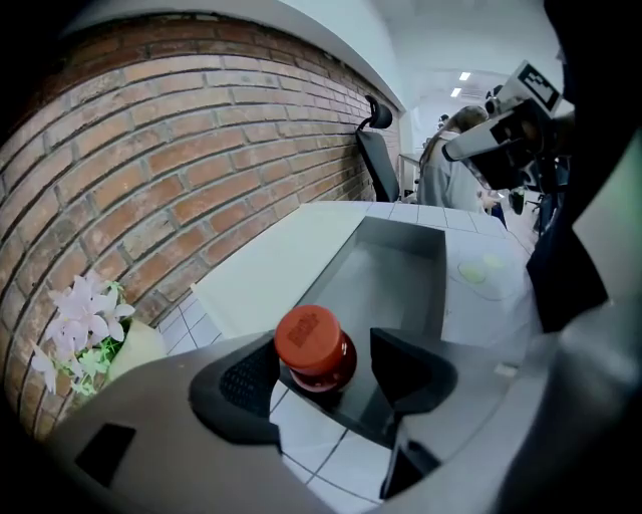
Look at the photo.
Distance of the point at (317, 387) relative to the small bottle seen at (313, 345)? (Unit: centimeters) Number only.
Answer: 4.6
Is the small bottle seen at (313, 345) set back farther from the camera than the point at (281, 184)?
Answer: No
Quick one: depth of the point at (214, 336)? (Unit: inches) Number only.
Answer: 7.3
